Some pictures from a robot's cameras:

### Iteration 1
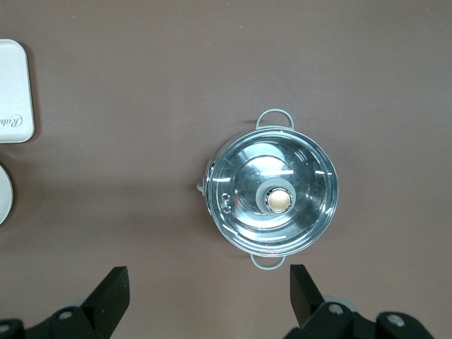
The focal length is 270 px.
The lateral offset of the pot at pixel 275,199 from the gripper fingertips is 9.2 centimeters right.
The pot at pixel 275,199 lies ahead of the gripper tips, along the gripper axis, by 28.3 centimeters.

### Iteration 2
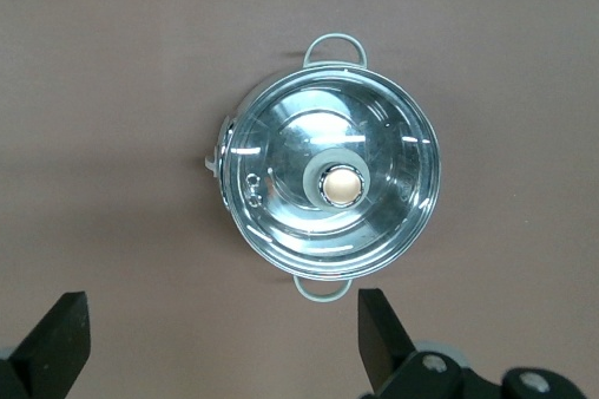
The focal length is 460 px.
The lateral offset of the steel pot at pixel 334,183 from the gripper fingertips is 9.2 centimeters right.
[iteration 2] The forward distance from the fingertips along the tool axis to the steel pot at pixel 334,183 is 28.4 centimeters.
